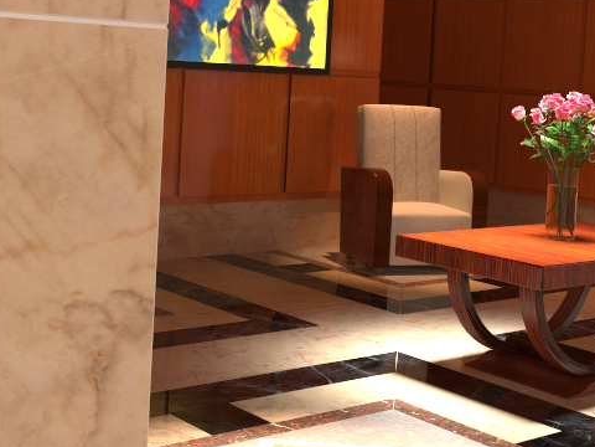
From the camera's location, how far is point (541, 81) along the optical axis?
343 inches

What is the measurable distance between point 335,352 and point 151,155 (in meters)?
3.86

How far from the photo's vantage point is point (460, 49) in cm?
936

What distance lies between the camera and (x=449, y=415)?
3.88 m

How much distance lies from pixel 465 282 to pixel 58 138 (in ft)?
11.9

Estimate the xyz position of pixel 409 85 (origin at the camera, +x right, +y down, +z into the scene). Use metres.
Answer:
(1.02, -1.25, 9.89)

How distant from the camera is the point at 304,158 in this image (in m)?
7.04

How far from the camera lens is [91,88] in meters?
0.79

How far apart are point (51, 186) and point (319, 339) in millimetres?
4088

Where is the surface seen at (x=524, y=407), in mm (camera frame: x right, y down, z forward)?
(813, 652, 4008)

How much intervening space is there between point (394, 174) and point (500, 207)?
2651mm

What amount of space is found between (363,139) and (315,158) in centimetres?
46

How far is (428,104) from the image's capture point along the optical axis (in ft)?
32.0

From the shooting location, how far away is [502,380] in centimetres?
434

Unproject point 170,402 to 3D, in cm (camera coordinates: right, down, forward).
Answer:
(-43, 61, 385)

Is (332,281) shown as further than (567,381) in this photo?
Yes

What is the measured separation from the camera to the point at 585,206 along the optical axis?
8523 mm

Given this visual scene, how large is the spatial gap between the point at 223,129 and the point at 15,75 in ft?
19.3

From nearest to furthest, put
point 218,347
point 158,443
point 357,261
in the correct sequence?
point 158,443, point 218,347, point 357,261

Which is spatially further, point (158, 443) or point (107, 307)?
point (158, 443)

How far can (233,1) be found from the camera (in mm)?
6446

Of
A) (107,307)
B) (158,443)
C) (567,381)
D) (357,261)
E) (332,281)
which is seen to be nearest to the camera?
(107,307)

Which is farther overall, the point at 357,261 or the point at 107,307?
the point at 357,261
